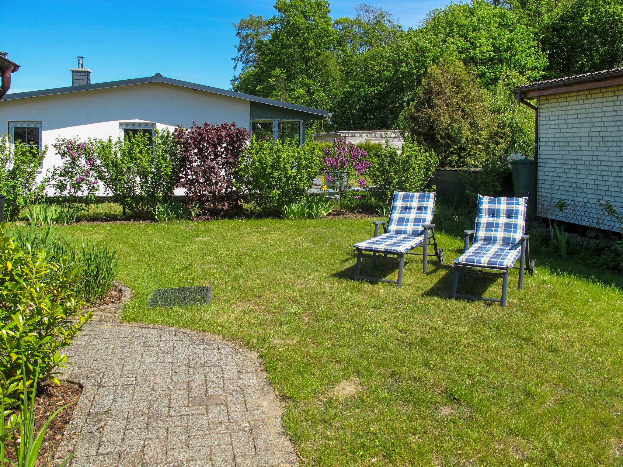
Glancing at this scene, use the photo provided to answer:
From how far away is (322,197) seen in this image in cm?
1260

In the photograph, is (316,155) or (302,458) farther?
(316,155)

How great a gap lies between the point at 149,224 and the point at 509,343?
851cm

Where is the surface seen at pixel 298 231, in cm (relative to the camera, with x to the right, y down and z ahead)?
(-26, -5, 1041)

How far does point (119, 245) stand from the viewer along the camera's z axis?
8742 mm

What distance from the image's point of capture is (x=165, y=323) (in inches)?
203

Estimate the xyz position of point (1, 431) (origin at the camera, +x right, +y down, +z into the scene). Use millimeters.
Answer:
(-1434, 917, 2385)

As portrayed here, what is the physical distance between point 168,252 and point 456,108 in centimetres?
1003

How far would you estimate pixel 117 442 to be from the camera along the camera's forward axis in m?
3.11

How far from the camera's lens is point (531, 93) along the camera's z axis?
10.7 m

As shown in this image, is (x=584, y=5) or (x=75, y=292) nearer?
(x=75, y=292)

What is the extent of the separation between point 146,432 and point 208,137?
361 inches

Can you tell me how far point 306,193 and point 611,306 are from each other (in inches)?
306

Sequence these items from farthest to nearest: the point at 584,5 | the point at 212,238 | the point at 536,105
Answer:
the point at 584,5 > the point at 536,105 > the point at 212,238

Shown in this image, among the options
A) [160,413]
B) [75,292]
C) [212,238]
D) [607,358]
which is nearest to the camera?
[160,413]

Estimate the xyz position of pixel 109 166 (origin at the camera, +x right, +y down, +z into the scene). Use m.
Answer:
(-4.50, -1.50, 11.45)

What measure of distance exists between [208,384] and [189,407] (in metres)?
0.36

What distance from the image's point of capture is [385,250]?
6.57 m

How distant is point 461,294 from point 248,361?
9.49ft

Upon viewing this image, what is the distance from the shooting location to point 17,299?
310 centimetres

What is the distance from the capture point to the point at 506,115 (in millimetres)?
15445

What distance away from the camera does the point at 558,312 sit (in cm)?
554

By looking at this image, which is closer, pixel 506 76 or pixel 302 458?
pixel 302 458
